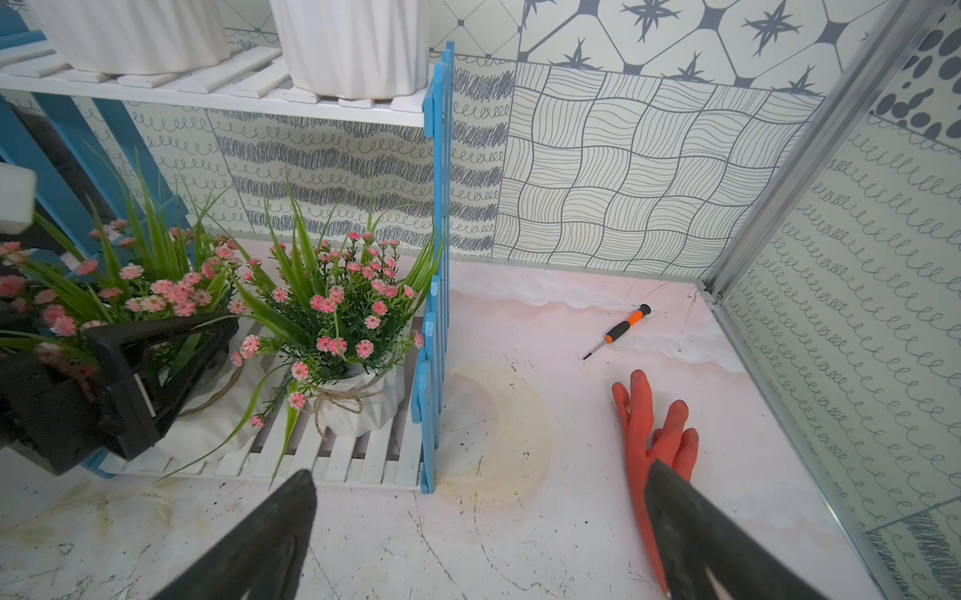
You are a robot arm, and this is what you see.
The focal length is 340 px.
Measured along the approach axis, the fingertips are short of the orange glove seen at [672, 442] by 17 cm.
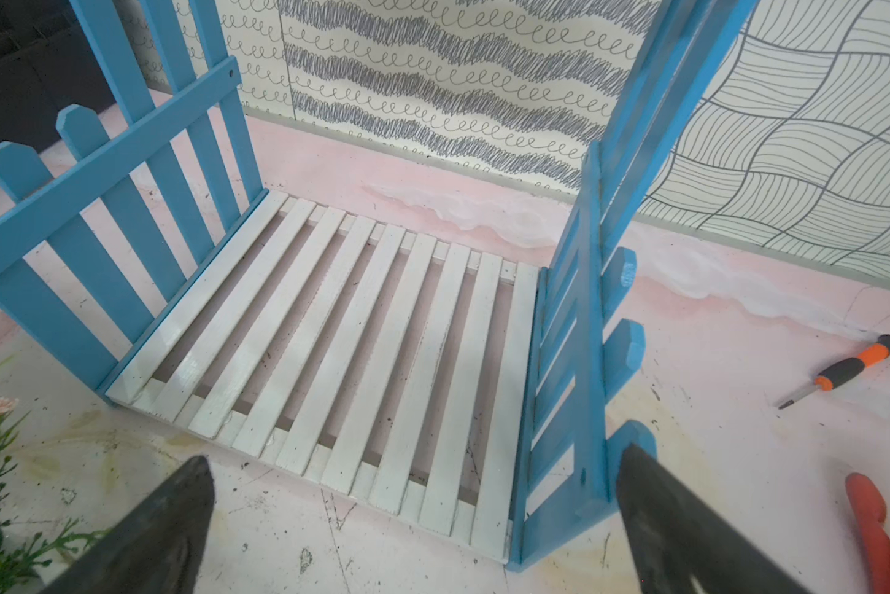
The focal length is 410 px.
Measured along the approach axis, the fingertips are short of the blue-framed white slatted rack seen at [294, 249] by 27 cm.
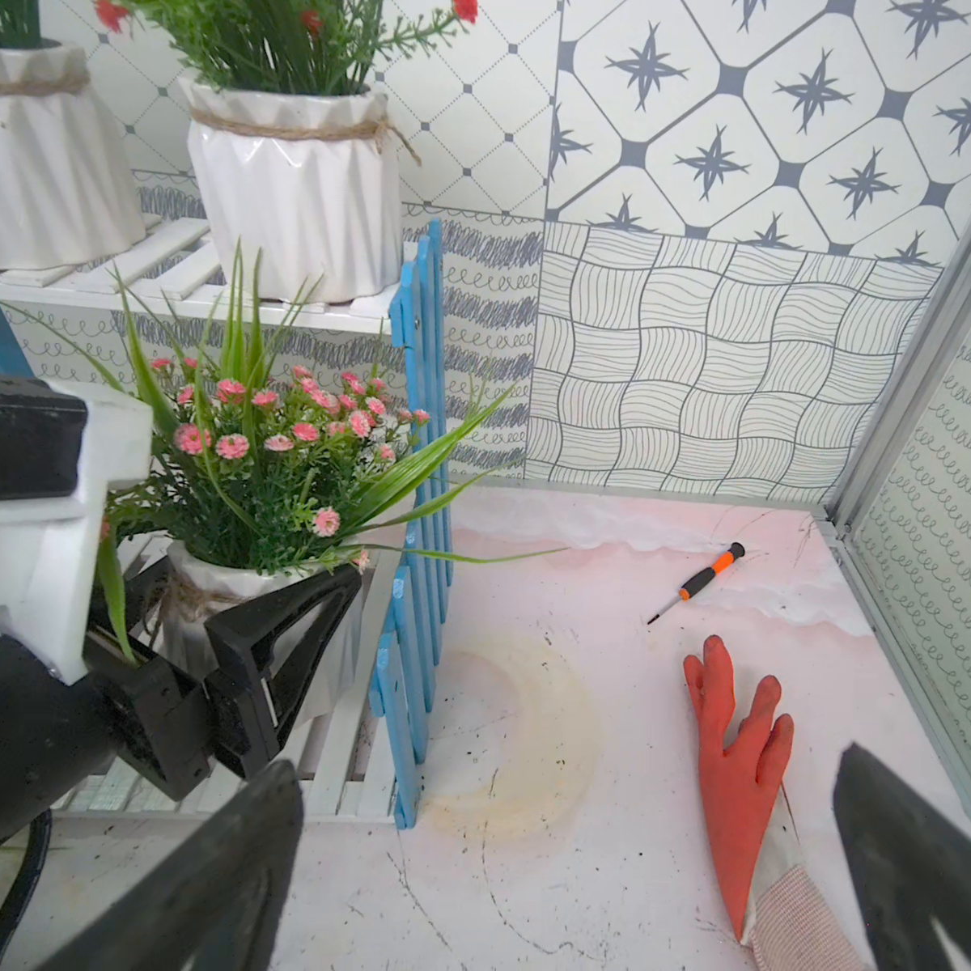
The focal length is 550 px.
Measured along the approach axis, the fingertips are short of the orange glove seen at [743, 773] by 19 cm.
